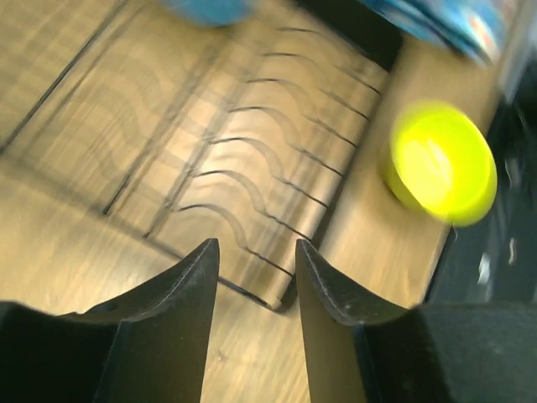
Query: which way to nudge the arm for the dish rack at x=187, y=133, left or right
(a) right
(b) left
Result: b
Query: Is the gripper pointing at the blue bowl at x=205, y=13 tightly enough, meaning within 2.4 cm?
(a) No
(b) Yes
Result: a
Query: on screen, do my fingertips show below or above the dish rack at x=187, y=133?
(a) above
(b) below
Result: b
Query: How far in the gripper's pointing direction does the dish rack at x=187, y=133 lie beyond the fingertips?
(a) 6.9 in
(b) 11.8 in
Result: a
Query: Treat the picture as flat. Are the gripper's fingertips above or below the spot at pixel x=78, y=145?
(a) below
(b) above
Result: a
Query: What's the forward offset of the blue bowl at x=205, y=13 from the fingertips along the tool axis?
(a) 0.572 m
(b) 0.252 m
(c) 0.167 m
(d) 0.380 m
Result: b
